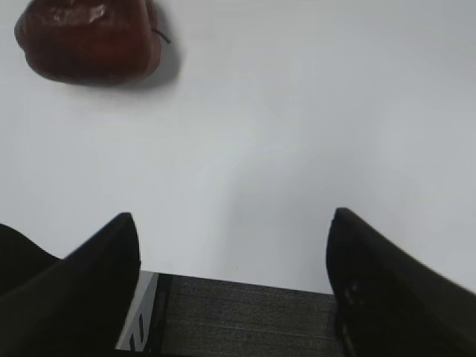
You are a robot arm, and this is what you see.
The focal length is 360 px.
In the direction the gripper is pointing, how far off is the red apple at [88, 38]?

113 millimetres

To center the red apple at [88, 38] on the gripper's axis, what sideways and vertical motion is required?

left by 78 millimetres, up by 53 millimetres

